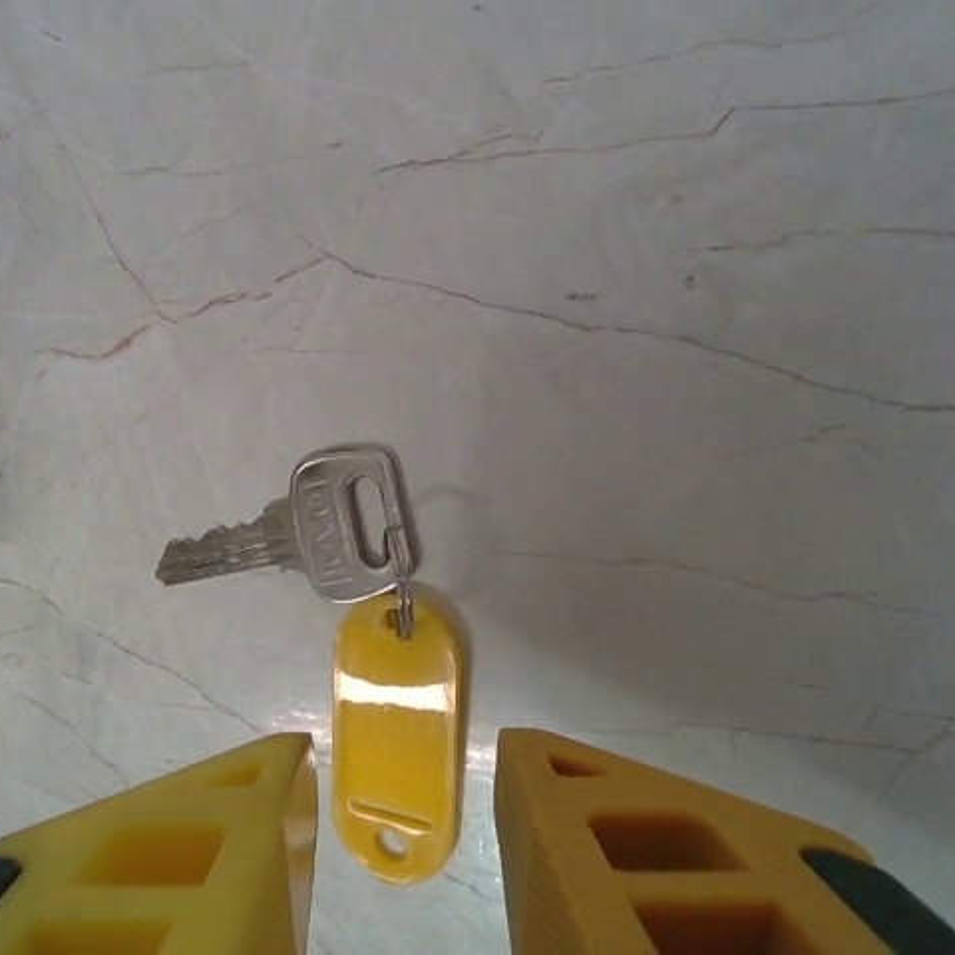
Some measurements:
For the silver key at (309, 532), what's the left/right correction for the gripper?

1.6 cm to the left.

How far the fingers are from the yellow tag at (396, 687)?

3.3 cm.

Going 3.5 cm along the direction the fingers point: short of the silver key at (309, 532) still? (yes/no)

Yes.

